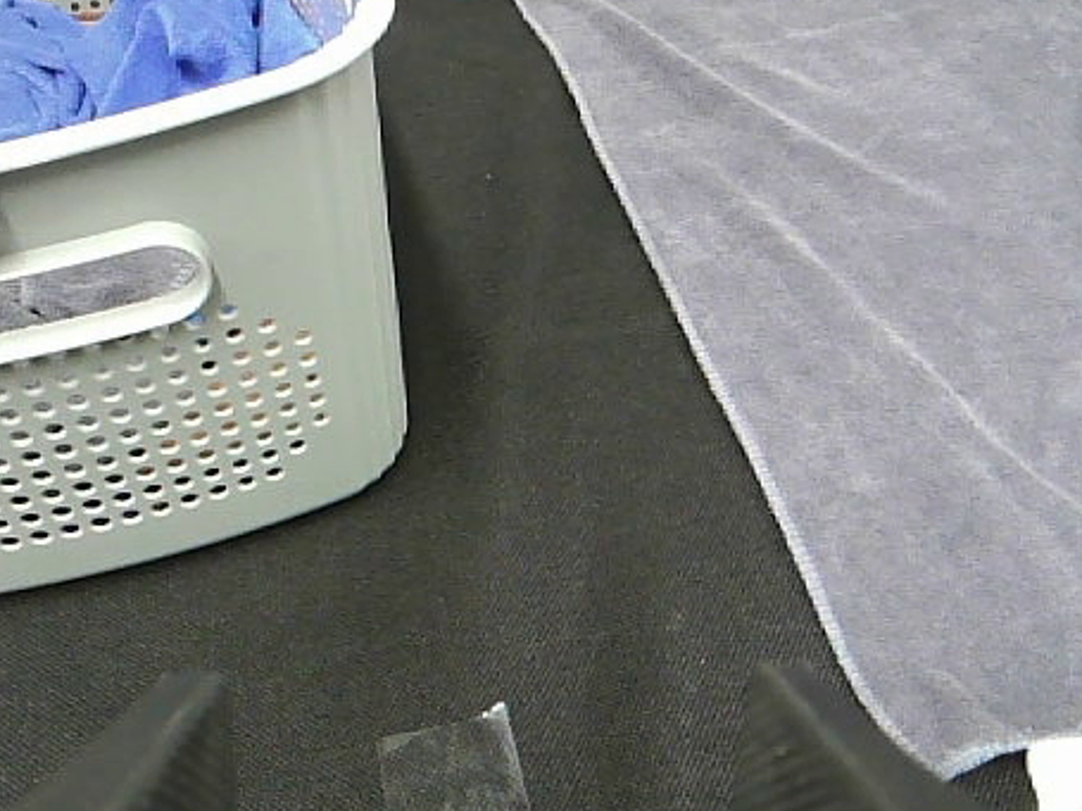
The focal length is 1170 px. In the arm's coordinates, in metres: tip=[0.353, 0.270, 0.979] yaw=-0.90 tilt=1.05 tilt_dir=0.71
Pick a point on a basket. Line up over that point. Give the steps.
Basket: pixel (208, 412)
Going straight down, the gripper lands: below the picture
Error right in the picture ≈ -0.096 m
Error up in the picture ≈ 0.199 m
Picture right, in the arm's axes = (cos(yaw), sin(yaw)) = (cos(-0.90), sin(-0.90)) = (0.622, -0.783)
Picture up, in the arm's axes = (-sin(yaw), cos(yaw)) = (0.783, 0.622)
Move = error right * picture right + error up * picture up = -0.096 * (0.622, -0.783) + 0.199 * (0.783, 0.622) = (0.096, 0.199) m
Target = tip + move = (0.353, 0.270) + (0.096, 0.199) = (0.449, 0.469) m
Distance to move = sqrt(0.096^2 + 0.199^2) = 0.221 m
Lined up to begin with (within 0.02 m)? 0.221 >= 0.02, so no
